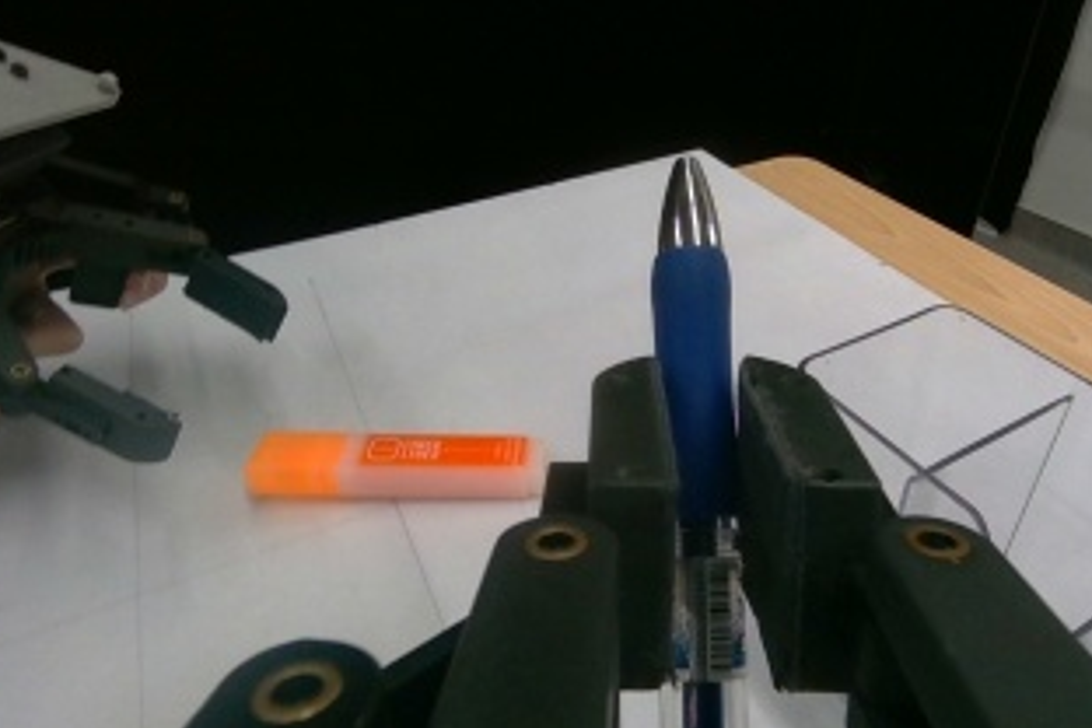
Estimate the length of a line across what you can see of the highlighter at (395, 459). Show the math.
True size ≈ 2.6 cm
Edge pixels: (395, 432), (395, 498)
Size in pixels = 498 - 432 = 66 px
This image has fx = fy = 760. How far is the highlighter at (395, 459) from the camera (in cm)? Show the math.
Distance from the camera = focal length * true size / size in pixels = 760 * 2.6 / 66 = 29.9 cm
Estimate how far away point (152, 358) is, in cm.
37.9
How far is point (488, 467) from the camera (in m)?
0.294
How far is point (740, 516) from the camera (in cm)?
9.4
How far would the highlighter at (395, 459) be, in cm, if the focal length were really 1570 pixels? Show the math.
Distance from the camera = focal length * true size / size in pixels = 1570 * 2.6 / 66 = 61.8 cm
